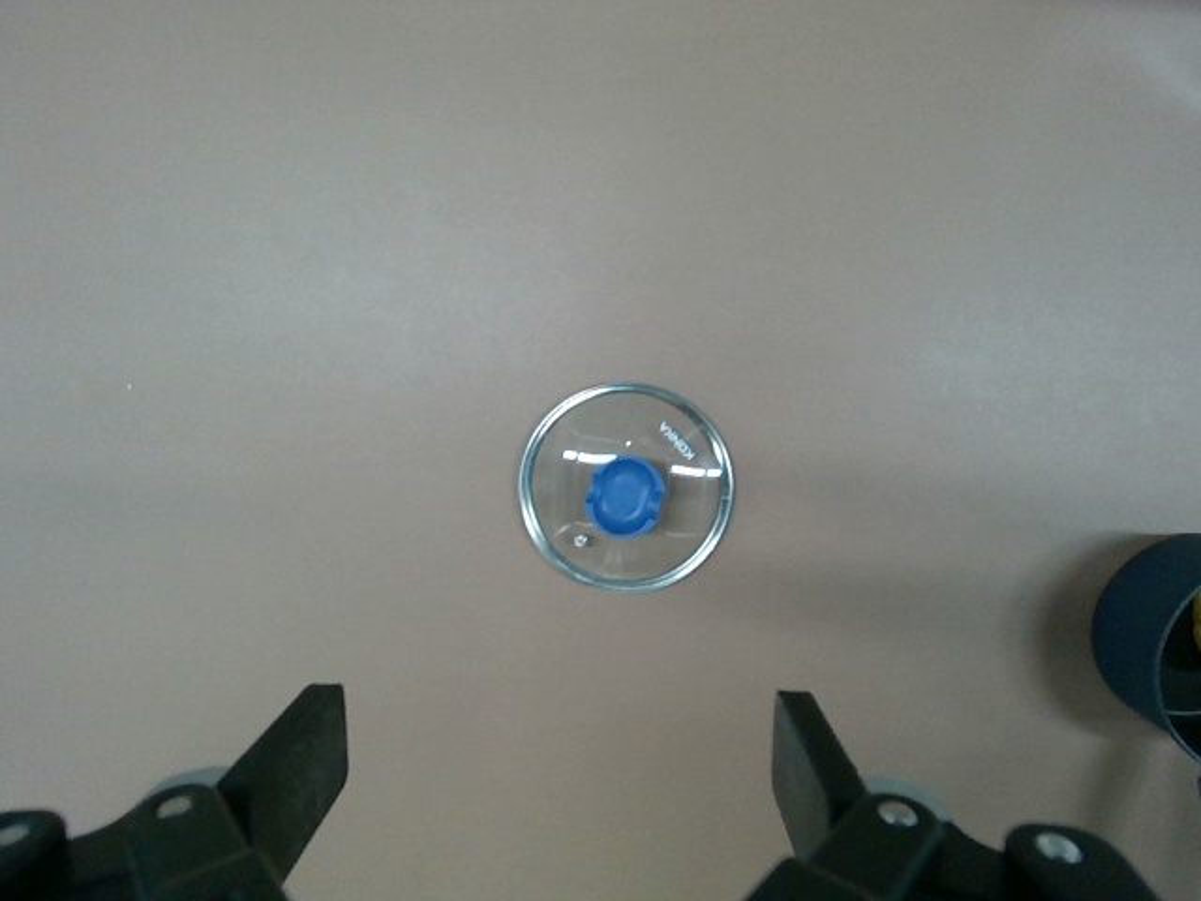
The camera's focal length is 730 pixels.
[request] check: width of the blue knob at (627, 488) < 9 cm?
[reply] yes
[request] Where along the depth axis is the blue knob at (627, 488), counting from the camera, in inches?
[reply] Somewhere near 20.9 in.
